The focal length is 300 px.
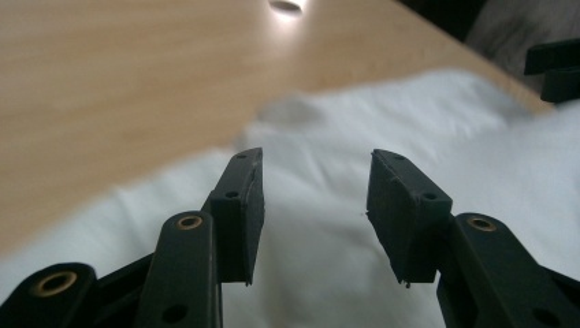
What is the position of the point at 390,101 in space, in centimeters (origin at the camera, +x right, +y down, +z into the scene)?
(11.4, -7.1, 33.7)

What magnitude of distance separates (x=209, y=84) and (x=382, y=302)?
23.8 centimetres

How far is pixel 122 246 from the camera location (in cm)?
17.8

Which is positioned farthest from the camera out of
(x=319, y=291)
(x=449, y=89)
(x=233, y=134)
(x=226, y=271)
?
(x=449, y=89)

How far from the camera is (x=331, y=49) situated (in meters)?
0.39

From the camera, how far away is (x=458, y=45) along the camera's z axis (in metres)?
0.49

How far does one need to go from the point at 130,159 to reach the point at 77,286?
7.23 inches

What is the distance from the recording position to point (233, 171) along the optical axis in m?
0.09

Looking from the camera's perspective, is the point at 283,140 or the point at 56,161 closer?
the point at 56,161

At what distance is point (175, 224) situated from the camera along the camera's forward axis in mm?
71

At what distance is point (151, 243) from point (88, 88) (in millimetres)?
159

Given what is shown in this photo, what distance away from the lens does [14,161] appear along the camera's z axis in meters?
0.20

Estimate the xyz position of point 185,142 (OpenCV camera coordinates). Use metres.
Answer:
(-0.084, -0.017, 0.237)

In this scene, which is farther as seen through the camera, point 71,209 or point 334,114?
point 334,114

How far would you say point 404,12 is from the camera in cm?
52.7

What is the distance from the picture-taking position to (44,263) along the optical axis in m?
0.16

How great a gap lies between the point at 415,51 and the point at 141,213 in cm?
42.5

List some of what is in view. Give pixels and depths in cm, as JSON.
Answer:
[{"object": "white towel", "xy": [322, 252], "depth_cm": 20.1}]
